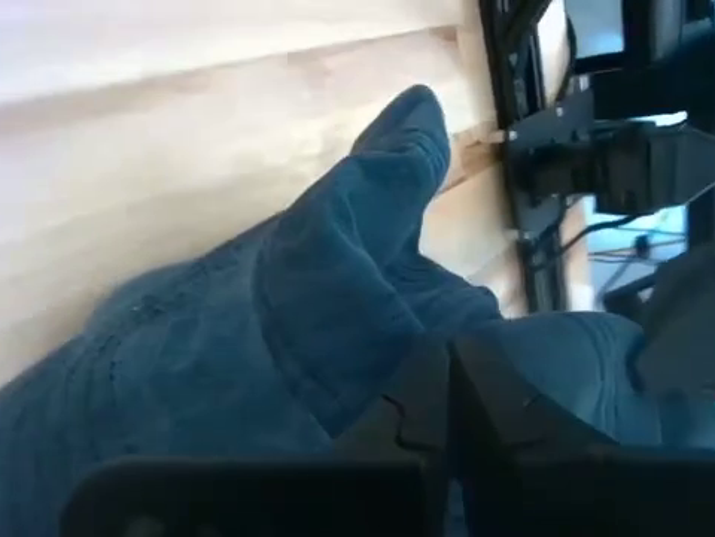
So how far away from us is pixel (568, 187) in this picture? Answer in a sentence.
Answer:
The range from the camera to pixel (568, 187) is 46.7 cm.
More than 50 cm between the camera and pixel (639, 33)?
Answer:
Yes
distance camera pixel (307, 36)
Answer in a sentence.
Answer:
Pixel (307, 36) sits 32.4 cm from the camera.
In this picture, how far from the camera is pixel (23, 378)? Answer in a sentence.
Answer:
The distance from the camera to pixel (23, 378) is 23.6 cm.
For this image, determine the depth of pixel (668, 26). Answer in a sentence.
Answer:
Relative to the camera, pixel (668, 26) sits at a depth of 63.2 cm.
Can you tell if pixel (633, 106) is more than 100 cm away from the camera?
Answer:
No
